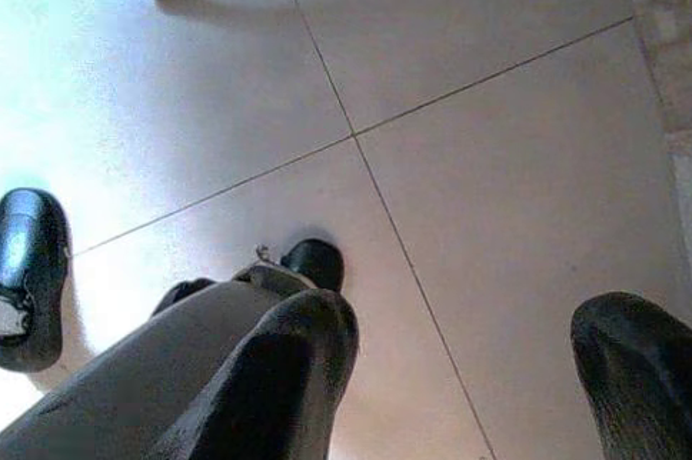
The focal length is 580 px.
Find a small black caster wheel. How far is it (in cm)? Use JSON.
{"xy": [315, 259], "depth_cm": 60.2}
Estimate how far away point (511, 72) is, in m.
0.63
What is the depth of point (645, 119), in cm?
65.4
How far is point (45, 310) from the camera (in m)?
0.60
